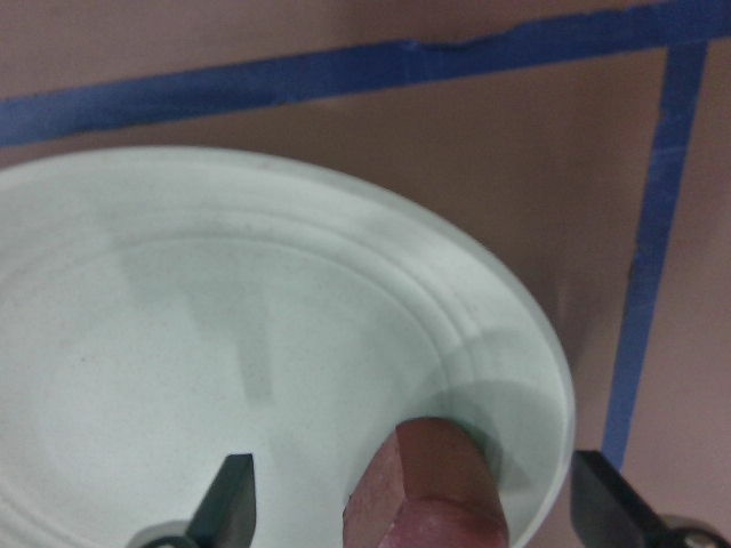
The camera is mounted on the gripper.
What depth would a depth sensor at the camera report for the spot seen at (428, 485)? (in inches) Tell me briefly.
Approximately 5.6in.
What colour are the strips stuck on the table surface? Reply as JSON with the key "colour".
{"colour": "blue"}
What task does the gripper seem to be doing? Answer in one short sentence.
It seems to be picking up an object from a dish or placing it there.
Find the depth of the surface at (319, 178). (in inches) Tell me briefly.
3.9in.
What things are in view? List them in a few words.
White dish, reddish-brown object, blue tape, gripper fingers, brown surface
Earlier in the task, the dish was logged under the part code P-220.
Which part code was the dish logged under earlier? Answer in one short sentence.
The dish was logged under the part code P-220.
